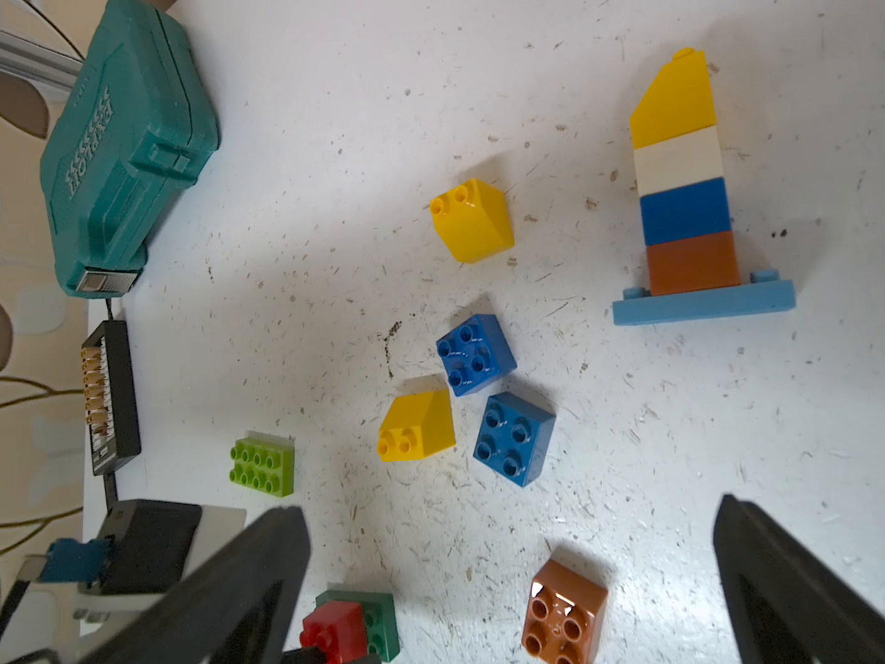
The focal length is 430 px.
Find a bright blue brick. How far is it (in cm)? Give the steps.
Location: (516, 425)
Opposite edges: (480, 429), (547, 448)
Apparent size = √((547 − 480)² + (448 − 429)²) = 70 px
Real size ≈ 3.5 cm
Depth = focal length × real size / apparent size = 430 × 3.5 / 70 = 21.5 cm
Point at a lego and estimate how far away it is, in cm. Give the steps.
Location: (470, 214)
Opposite edges: (459, 185), (487, 256)
Apparent size = √((487 − 459)² + (256 − 185)²) = 76 px
Real size ≈ 3.9 cm
Depth = focal length × real size / apparent size = 430 × 3.9 / 76 = 22.1 cm
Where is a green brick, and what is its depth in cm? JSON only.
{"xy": [377, 602], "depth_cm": 26.0}
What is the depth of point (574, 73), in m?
0.232
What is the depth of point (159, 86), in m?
0.373
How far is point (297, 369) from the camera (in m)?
0.324
